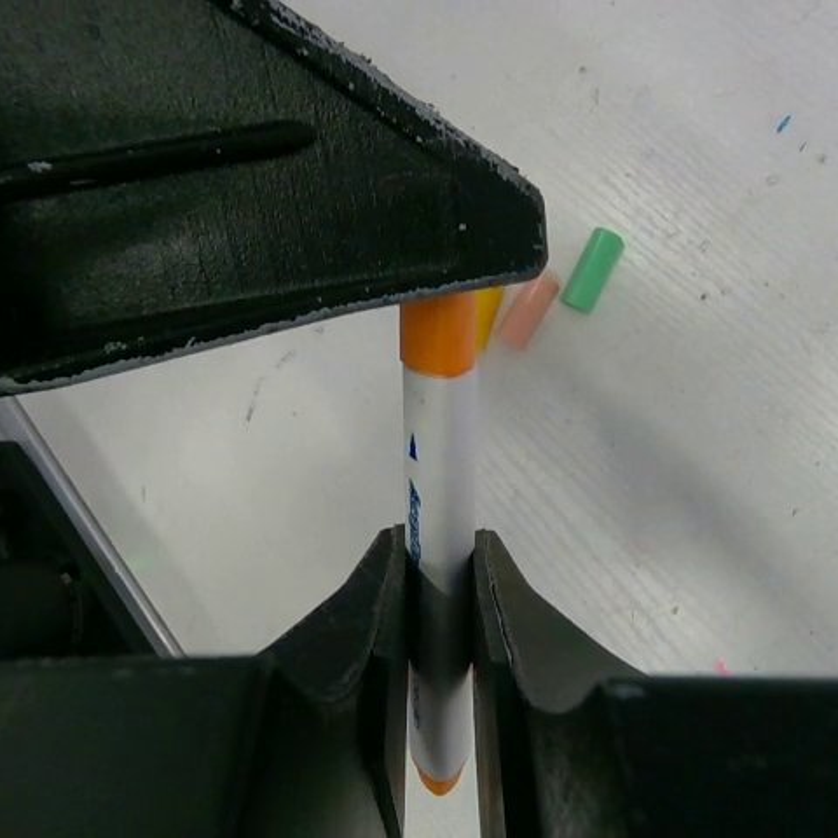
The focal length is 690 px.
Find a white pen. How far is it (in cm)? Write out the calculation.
Location: (440, 472)
Endpoints: (405, 542), (473, 544)
Size in the image = √((473 - 405)² + (544 - 542)²) = 68 px
Actual size ≈ 1.2 cm
Distance = focal length × actual size / size in the image = 690 × 1.2 / 68 = 12.2 cm
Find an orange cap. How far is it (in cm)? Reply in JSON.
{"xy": [440, 336], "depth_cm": 11.4}
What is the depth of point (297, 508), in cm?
31.6
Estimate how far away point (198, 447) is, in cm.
34.0
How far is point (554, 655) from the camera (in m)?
0.081
